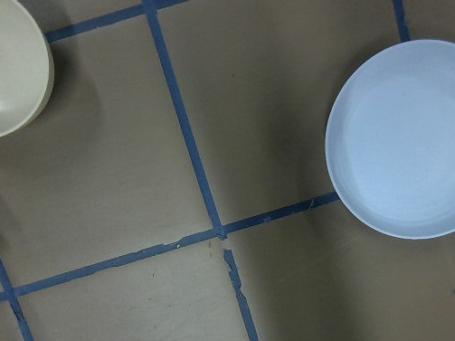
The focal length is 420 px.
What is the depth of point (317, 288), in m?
0.473
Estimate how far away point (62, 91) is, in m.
0.431
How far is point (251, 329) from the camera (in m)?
0.478
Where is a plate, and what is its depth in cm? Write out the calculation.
Location: (421, 144)
Endpoints: (420, 40), (420, 238)
Apparent size = 238 − 40 = 198 px
Real size ≈ 20.0 cm
Depth = focal length × real size / apparent size = 420 × 20.0 / 198 = 42.4 cm
